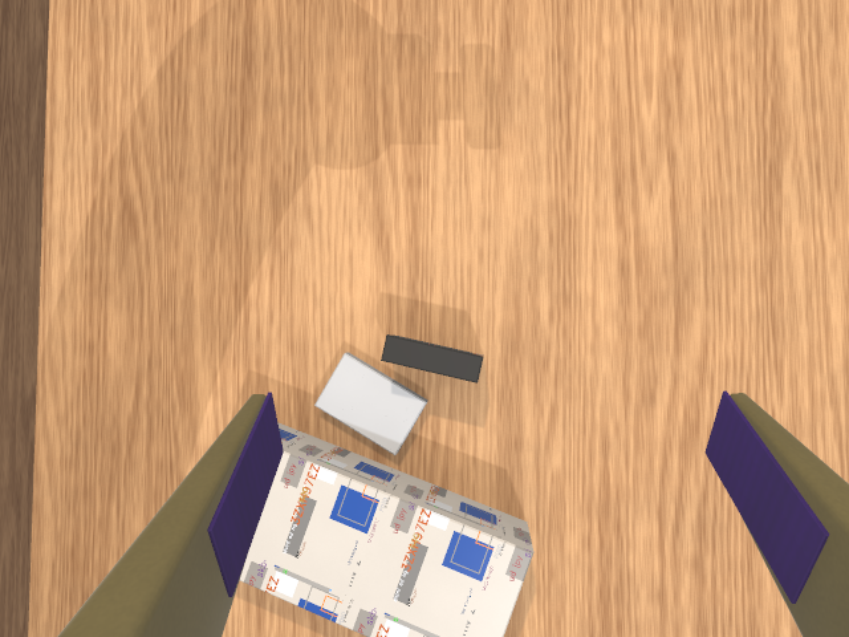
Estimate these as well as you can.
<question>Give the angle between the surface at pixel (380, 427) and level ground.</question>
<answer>0 deg</answer>
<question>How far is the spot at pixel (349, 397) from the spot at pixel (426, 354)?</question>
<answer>5.9 cm</answer>
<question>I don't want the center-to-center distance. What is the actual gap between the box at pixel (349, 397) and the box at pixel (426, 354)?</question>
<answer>1.0 cm</answer>
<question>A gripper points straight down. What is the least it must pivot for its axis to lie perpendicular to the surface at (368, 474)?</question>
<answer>90 deg</answer>
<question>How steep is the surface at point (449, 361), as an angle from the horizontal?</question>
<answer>0 deg</answer>
